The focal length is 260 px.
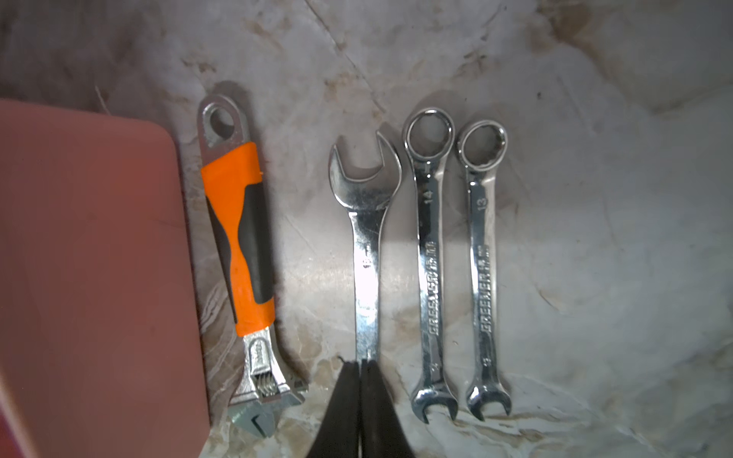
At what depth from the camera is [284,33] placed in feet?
0.37

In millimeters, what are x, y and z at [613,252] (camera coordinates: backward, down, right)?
(-127, 11, 125)

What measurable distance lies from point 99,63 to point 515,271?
229 millimetres

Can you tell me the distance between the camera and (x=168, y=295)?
14.1cm

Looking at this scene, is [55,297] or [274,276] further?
[274,276]

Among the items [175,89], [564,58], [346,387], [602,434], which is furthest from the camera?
[602,434]

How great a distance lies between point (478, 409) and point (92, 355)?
0.20 meters

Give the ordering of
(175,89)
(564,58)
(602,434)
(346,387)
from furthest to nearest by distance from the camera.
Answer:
(602,434) > (175,89) > (564,58) > (346,387)

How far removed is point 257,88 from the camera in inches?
4.76

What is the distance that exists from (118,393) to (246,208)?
9.5 cm

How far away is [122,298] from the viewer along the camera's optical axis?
0.11 meters

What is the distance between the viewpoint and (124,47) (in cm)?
12.1

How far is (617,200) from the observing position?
0.12m

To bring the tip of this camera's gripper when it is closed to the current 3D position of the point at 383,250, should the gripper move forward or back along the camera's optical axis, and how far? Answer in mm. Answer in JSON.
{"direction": "forward", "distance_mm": 45}

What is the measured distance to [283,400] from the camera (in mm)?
165

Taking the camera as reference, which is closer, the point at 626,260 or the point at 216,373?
the point at 626,260

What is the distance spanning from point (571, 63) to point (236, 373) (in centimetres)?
24.9

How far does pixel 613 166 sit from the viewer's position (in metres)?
0.12

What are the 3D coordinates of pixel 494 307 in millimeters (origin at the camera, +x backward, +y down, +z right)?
(-142, 41, 74)

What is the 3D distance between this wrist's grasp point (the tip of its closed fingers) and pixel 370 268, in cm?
5.7

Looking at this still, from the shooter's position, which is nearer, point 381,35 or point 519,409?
point 381,35

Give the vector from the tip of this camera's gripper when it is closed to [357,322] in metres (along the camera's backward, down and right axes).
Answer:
(-0.060, 0.003, -0.003)

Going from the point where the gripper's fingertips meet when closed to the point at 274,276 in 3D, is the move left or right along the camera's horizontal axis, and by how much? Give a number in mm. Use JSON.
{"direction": "left", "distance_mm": 52}

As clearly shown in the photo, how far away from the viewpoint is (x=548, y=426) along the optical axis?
0.542 ft

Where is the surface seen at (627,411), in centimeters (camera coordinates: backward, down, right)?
(-15.5, 10.4, 16.1)

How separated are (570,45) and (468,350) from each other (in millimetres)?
147

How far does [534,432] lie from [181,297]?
236mm
